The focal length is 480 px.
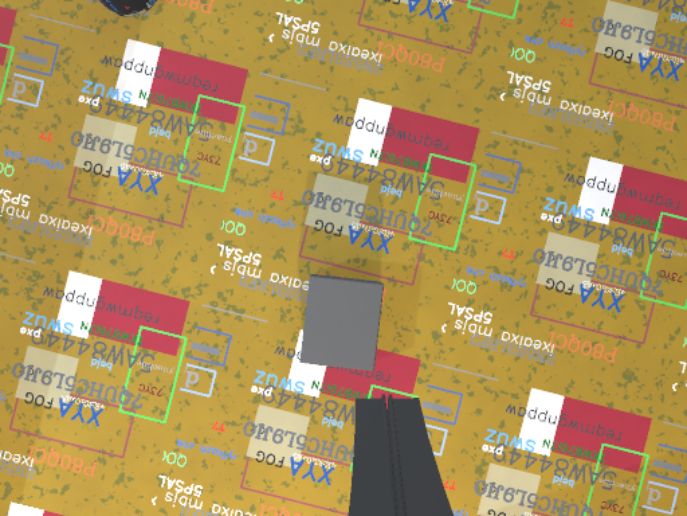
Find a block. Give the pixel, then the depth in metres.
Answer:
(341, 321), 0.367 metres

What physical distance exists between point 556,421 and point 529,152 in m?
0.226

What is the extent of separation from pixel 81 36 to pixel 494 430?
478 millimetres

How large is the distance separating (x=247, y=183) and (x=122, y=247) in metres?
0.118

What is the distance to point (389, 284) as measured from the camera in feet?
1.326

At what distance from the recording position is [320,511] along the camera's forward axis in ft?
1.327

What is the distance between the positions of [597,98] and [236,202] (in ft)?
1.032

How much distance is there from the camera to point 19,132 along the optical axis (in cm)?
40.4

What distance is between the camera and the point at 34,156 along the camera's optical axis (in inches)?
15.90

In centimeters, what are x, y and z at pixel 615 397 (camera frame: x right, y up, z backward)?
(22.8, -11.7, -40.4)

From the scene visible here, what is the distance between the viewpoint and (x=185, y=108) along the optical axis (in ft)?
1.325

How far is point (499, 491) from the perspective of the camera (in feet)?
1.327

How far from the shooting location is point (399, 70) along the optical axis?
0.404 metres

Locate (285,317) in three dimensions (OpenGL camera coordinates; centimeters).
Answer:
(-4.9, -5.0, -40.4)

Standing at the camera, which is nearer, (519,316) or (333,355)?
(333,355)

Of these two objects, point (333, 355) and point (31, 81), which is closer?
point (333, 355)

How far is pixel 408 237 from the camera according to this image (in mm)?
404
